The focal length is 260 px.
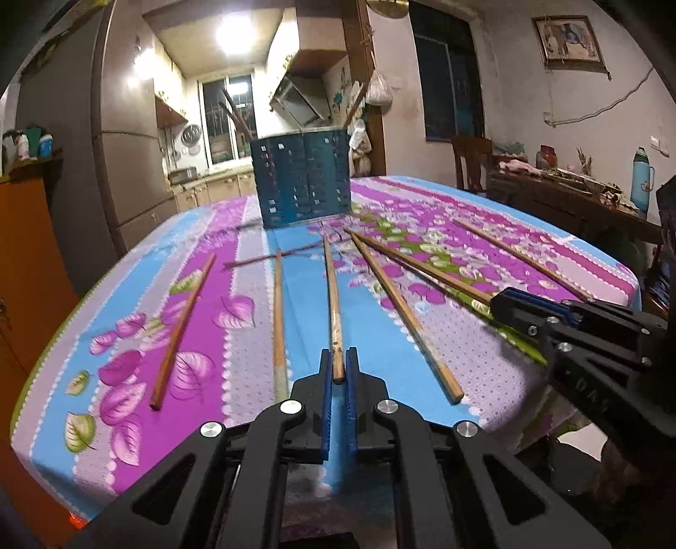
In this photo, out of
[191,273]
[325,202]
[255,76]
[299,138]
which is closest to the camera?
[191,273]

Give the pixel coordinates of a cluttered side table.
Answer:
[590,199]

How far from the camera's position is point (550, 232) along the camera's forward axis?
0.987ft

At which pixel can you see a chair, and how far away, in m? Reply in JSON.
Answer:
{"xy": [471, 163], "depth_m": 1.693}

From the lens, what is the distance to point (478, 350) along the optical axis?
137 millimetres

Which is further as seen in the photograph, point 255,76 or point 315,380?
point 255,76

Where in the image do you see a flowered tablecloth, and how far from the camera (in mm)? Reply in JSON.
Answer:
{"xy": [372, 321], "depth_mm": 173}

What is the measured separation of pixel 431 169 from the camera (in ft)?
5.459

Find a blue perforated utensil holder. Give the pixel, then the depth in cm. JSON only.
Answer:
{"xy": [302, 180], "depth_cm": 35.2}

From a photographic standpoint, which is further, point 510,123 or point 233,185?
point 233,185

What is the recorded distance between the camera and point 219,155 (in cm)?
294.8

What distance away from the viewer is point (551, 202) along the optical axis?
0.708m

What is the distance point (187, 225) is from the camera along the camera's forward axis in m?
0.499

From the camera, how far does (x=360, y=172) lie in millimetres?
1586

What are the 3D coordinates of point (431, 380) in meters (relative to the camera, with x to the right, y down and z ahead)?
(0.050, 0.049, 0.125)

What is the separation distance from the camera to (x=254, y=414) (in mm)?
115

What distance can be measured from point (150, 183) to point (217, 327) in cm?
112.4

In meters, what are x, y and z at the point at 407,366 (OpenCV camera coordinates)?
(0.039, 0.043, 0.136)

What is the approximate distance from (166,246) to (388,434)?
0.470 m

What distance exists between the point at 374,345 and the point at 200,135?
3671 mm

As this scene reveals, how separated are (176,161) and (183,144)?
253 millimetres
